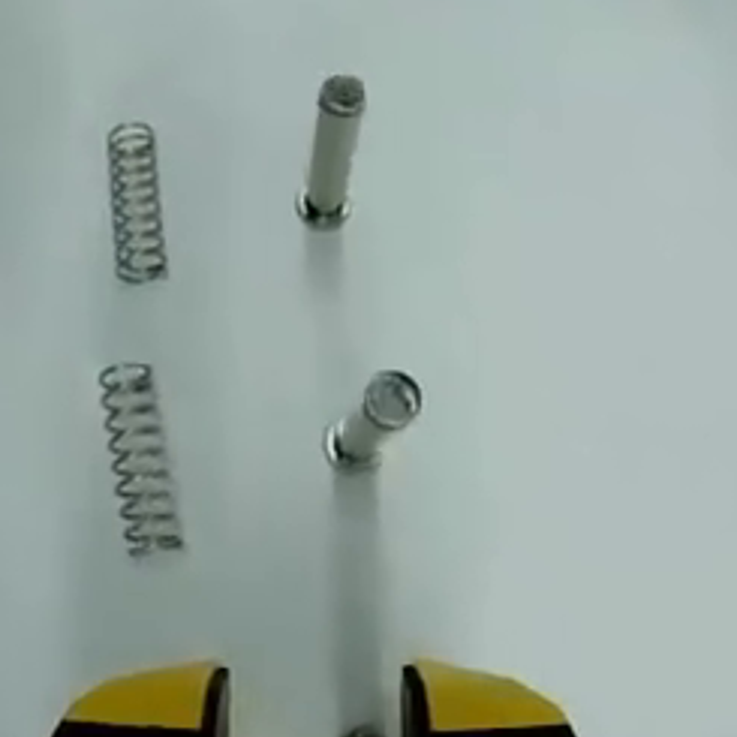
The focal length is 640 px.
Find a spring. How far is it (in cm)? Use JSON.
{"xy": [136, 440], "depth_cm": 17.7}
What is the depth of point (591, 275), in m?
0.20
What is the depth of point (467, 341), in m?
0.19
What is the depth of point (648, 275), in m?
0.20
